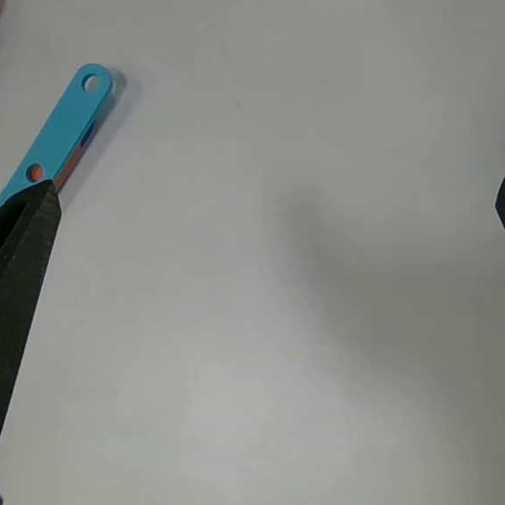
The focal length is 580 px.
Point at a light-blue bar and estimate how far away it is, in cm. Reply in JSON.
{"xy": [63, 127], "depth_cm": 27.0}
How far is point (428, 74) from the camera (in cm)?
24.3
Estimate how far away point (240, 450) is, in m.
0.23
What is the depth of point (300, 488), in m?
0.23
